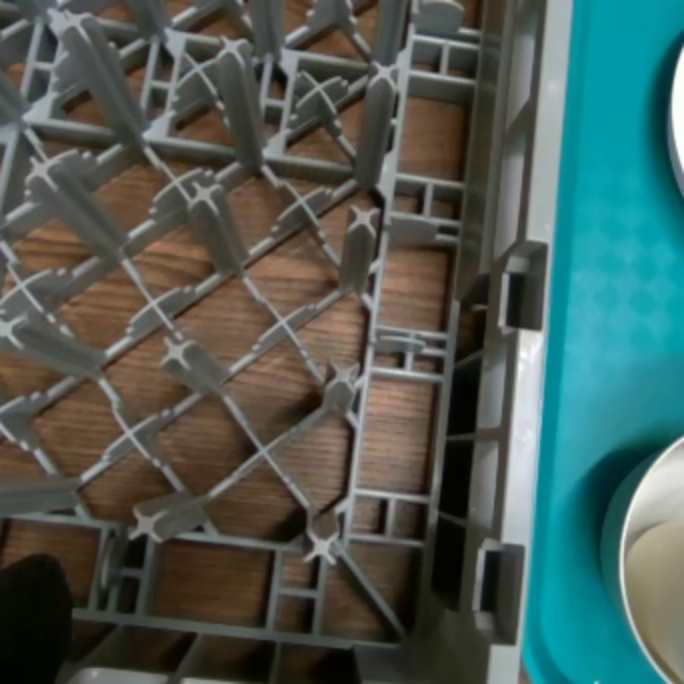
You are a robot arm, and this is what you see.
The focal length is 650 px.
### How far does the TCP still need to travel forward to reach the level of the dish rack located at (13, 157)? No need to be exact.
9 in

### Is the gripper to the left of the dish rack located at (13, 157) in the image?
no

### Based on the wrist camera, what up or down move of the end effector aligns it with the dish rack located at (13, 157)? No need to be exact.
1 in up

